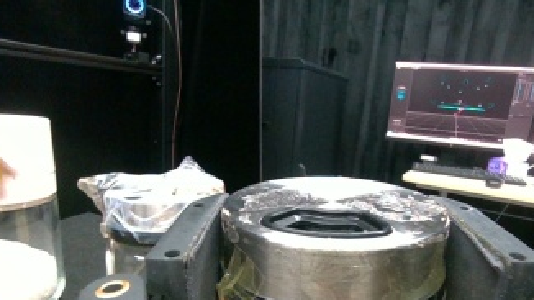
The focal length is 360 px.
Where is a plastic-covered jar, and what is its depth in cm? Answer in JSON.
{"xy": [331, 286], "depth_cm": 6.6}
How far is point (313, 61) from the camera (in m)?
2.10
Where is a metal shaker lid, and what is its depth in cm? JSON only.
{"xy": [315, 269], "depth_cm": 6.6}
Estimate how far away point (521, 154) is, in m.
1.48
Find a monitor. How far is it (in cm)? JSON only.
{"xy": [461, 104], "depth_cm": 155.0}
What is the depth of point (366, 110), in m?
2.01
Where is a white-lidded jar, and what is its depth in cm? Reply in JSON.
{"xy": [5, 251], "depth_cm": 20.9}
